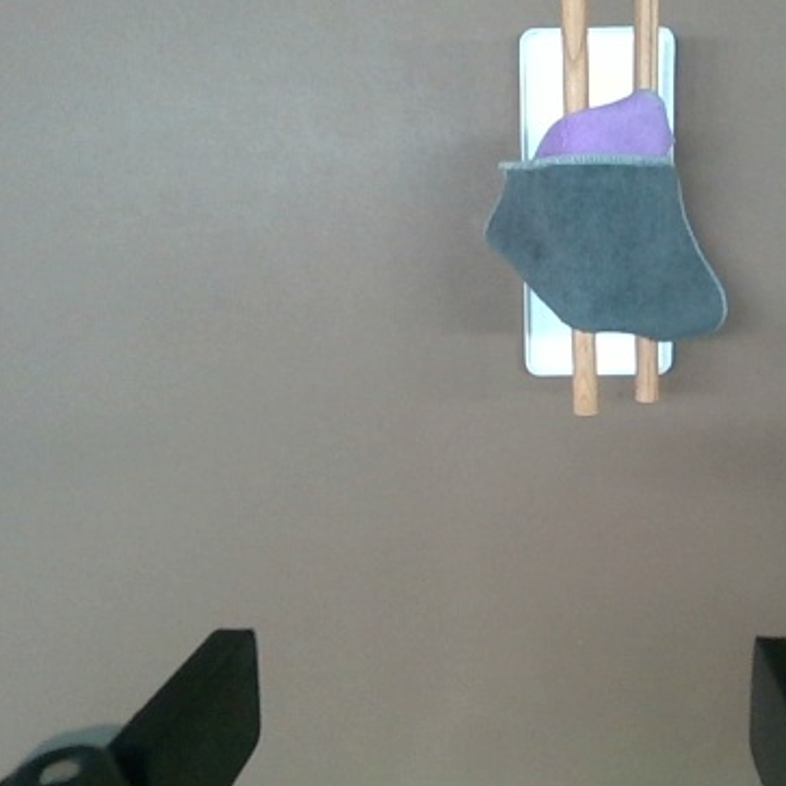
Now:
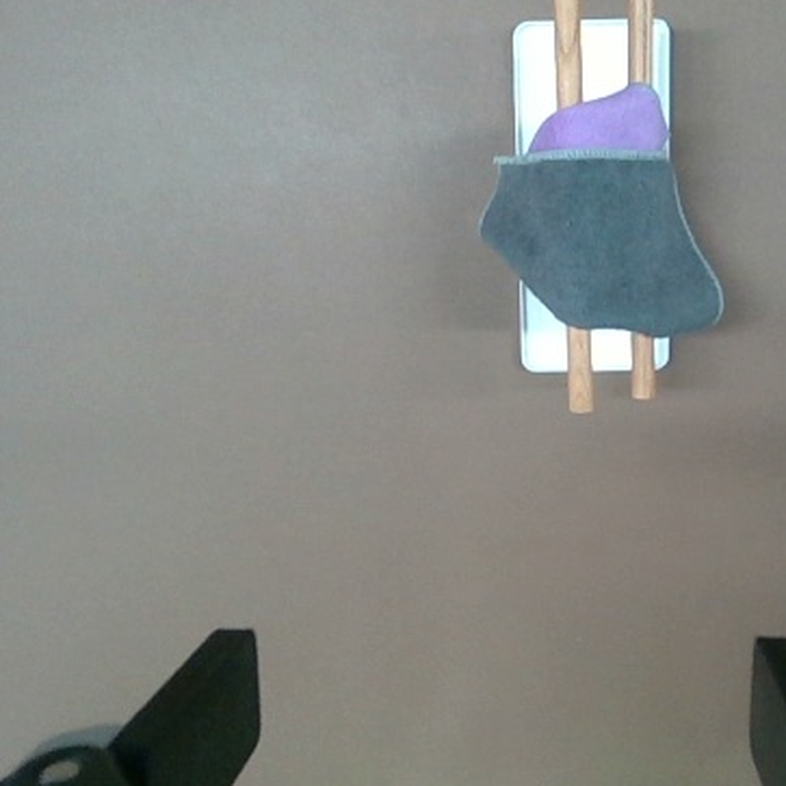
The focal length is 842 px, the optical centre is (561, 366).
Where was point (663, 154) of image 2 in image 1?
[668, 160]
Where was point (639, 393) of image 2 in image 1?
[643, 396]
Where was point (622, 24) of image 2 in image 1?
[628, 32]
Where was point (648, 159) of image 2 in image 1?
[653, 164]
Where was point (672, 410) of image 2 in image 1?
[675, 414]
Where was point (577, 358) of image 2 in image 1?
[581, 361]
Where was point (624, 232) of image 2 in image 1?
[630, 237]
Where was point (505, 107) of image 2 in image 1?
[511, 112]
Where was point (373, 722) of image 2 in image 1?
[375, 724]
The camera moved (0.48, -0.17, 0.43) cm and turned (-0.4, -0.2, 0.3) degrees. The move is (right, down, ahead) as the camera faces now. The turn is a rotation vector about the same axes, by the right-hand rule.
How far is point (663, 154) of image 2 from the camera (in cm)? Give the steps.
Match in image 1: (668, 160)
Lens distortion: small
Without the rotation = (668, 160) rotated by (0.4, 0.2, -0.3) degrees = (670, 153)
Shift in x = 670 - 663 = 7 px, too small to triangulate
Depth: about 49.5 cm
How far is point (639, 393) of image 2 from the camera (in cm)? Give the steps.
Match in image 1: (643, 396)
Lens distortion: small
Without the rotation = (643, 396) rotated by (0.4, 0.2, -0.3) degrees = (646, 390)
Shift in x = 646 - 639 = 7 px, too small to triangulate
Depth: about 52.0 cm
